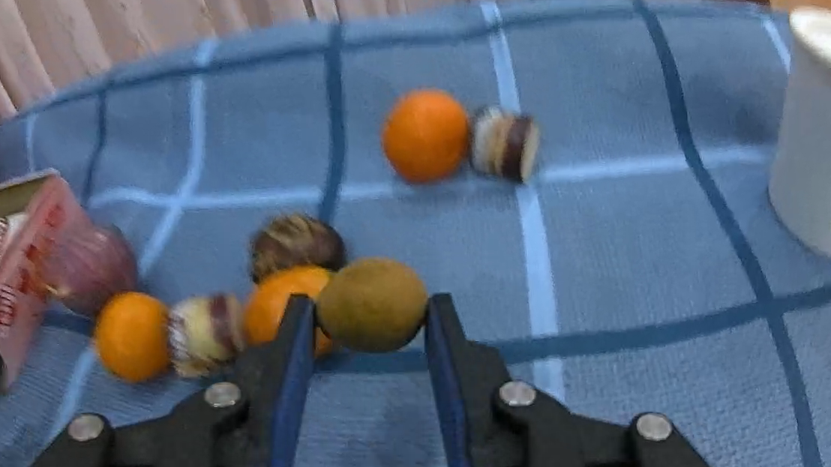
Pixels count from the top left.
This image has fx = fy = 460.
Is the claim 'the orange located at (427, 128) is nearer the camera than the small yellow-green fruit located at (373, 307)' true? Answer in JSON. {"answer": "no"}
If one were laid flat on top of the other, which could end up completely hidden from above, the orange located at (427, 128) or the small yellow-green fruit located at (373, 307)? Answer in JSON. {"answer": "the small yellow-green fruit"}
Would the small yellow-green fruit located at (373, 307) need a longer hook than the orange located at (427, 128) to pull it in to the camera? Answer in JSON. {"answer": "no"}
